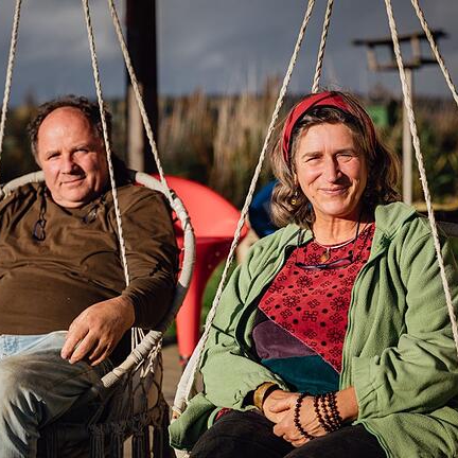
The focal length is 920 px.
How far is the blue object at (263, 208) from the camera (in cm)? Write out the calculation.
Edge pixels: (262, 185), (264, 237)
True span: about 23.0 cm
Span in pixels = sqrt((264 - 262)^2 + (237 - 185)^2) = 52 px
Depth = focal length * true span / span in pixels = 920 * 23.0 / 52 = 406.9 cm
